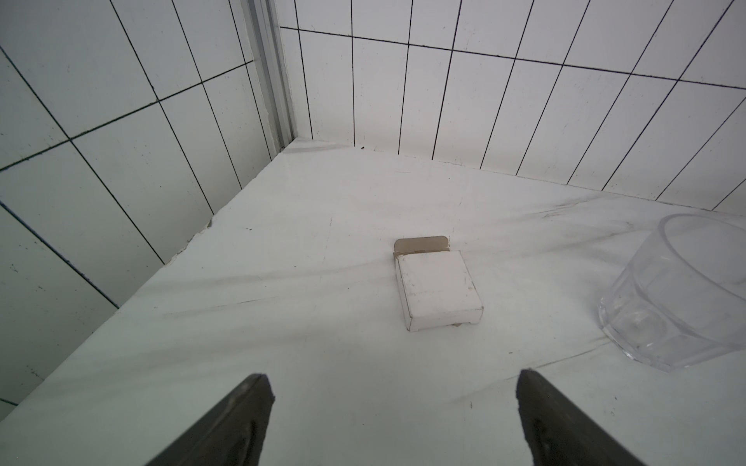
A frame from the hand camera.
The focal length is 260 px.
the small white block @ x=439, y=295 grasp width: 0.061 m
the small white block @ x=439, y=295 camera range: 0.209 m
